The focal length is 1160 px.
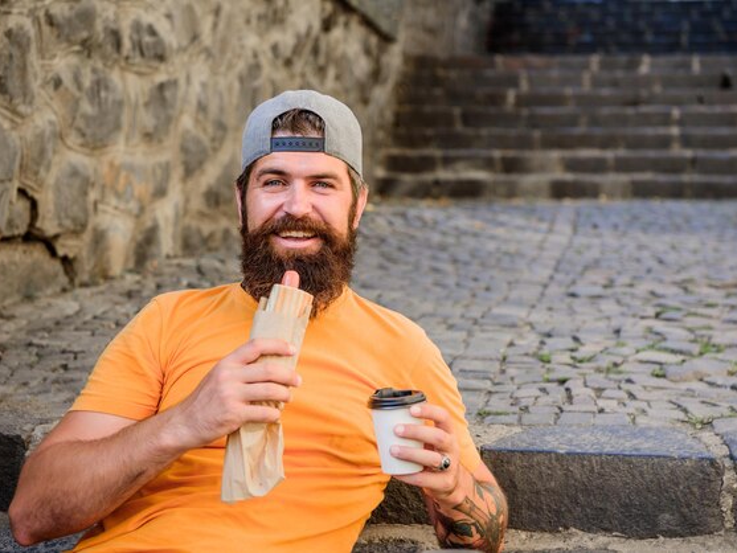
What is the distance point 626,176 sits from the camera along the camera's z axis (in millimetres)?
10283

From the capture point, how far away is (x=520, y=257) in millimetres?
6941

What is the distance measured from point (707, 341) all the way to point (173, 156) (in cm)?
295

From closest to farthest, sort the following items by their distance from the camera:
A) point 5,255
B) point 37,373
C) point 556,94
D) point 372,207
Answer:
point 37,373, point 5,255, point 372,207, point 556,94

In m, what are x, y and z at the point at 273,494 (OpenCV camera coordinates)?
(-0.18, 0.41, 2.18)

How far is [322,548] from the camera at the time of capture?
2185mm

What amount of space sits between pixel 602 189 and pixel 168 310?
323 inches

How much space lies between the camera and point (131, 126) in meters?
5.47

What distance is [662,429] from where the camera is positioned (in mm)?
3043

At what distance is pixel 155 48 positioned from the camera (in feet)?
18.4

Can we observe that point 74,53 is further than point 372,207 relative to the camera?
No

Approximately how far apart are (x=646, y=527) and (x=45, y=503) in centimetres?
146

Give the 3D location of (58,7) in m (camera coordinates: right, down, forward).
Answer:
(-1.25, -1.09, 4.69)

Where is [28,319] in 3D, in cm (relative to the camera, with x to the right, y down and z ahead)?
(-131, 17, 445)

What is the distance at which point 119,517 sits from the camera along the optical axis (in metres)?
2.23

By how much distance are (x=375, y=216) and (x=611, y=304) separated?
3444 millimetres

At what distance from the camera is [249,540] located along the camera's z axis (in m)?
2.10

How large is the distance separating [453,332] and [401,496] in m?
1.78

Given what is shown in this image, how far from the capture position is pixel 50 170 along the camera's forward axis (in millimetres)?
4783

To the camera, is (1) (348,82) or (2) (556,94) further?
(2) (556,94)

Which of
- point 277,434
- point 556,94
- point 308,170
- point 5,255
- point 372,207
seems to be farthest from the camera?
point 556,94

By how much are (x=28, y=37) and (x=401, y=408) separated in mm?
3061

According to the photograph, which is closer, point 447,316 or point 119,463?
point 119,463
